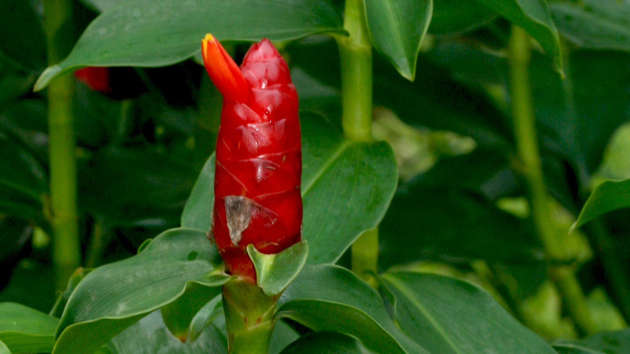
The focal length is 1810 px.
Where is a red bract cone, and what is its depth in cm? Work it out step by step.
Pixel: (256, 156)
Endpoints: (253, 47), (256, 278)
Size in pixels = √((256 - 253)² + (278 - 47)²) = 231 px
Actual size ≈ 7.7 cm
Depth = focal length · actual size / size in pixels = 1810 · 7.7 / 231 = 60.3 cm
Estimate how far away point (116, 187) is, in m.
0.993
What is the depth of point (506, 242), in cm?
108.5
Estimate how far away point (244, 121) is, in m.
0.598
